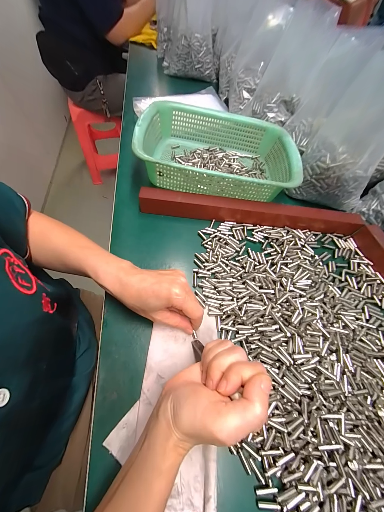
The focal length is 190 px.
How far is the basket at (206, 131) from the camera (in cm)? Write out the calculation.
Edge pixels: (132, 138), (302, 170)
Actual span ≈ 34.7 cm
Span in pixels = √((302 − 132)² + (170 − 138)²) = 173 px
Distance = focal length × actual span / span in pixels = 190 × 34.7 / 173 = 38.1 cm
